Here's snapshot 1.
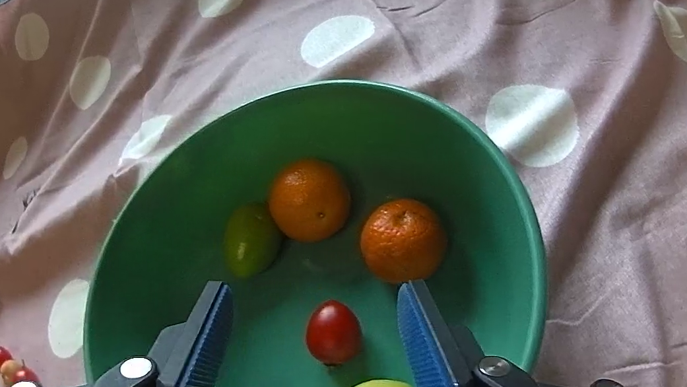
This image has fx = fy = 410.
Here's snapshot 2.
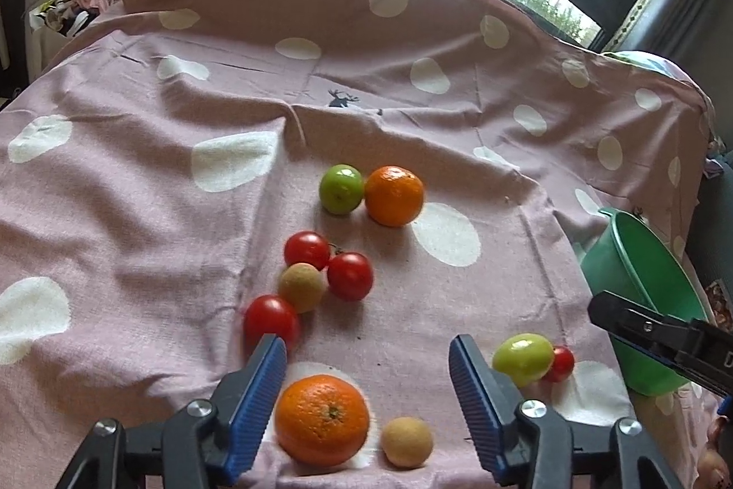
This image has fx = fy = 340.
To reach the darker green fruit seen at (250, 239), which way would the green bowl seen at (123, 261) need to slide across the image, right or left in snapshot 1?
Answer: right
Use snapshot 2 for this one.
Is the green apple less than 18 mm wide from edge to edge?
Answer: no
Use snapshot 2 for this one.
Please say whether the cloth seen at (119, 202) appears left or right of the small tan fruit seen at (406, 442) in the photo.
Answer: left
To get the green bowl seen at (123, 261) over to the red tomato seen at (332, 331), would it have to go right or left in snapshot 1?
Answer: right
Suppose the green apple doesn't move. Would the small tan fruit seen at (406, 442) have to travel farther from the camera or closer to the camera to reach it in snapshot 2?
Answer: farther
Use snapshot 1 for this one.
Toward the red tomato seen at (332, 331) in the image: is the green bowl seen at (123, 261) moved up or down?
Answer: down
